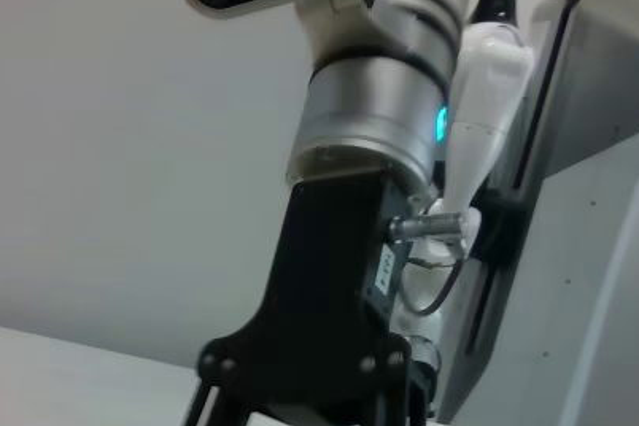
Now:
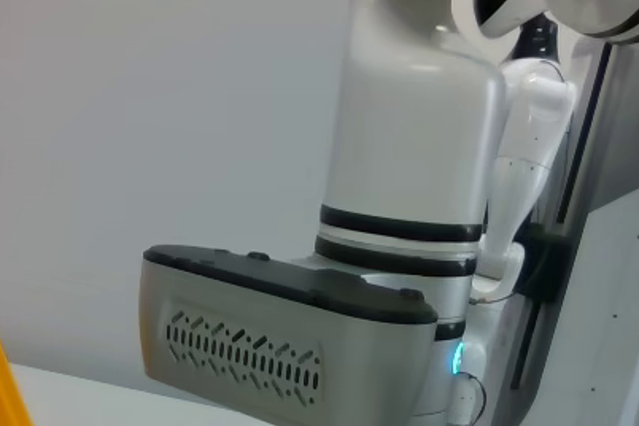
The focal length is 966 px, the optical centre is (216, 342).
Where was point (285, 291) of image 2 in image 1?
moved
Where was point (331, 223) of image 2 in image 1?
moved
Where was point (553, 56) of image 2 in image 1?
[512, 21]
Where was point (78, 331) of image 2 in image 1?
[29, 287]
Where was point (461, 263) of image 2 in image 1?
moved
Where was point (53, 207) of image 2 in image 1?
[3, 160]
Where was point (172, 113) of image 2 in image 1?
[124, 65]
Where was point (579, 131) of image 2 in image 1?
[535, 100]
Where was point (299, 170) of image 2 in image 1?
[253, 125]
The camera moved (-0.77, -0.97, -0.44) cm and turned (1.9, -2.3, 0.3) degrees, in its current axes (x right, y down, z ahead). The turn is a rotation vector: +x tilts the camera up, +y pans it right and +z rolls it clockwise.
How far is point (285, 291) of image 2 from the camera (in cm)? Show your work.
Match in image 1: it moved, so can't triangulate
Estimated depth ≈ 30.7 cm
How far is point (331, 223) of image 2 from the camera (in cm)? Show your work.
Match in image 1: it moved, so can't triangulate
Estimated depth ≈ 33.9 cm
